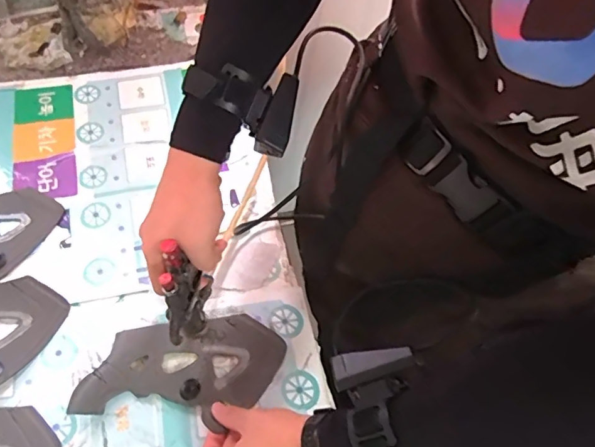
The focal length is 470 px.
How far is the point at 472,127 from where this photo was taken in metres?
0.321

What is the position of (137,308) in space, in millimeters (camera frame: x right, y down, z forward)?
(-191, 101, 541)

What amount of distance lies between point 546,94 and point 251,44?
0.803ft

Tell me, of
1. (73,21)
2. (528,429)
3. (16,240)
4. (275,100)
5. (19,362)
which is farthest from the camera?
(73,21)

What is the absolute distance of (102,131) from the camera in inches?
26.40

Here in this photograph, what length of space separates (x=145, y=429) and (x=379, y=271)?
0.292m

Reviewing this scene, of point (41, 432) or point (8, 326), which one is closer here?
point (41, 432)

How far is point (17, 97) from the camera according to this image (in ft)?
2.264

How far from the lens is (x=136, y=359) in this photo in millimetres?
505

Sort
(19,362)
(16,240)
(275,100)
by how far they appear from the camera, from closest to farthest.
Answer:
(275,100) < (19,362) < (16,240)

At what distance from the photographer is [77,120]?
681mm

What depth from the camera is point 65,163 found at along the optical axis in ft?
2.066

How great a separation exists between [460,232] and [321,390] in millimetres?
240

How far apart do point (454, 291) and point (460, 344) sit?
0.063m

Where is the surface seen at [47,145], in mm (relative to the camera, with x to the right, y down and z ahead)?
(-363, -113, 652)

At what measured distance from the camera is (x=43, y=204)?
0.597 metres

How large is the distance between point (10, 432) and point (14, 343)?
95 millimetres

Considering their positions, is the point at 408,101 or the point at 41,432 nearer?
the point at 408,101

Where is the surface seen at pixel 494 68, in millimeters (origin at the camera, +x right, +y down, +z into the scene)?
(113, -90, 298)

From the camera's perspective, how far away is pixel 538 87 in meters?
0.259

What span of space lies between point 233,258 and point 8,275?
0.276 metres

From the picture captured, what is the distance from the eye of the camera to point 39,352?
19.58 inches

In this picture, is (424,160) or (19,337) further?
(19,337)
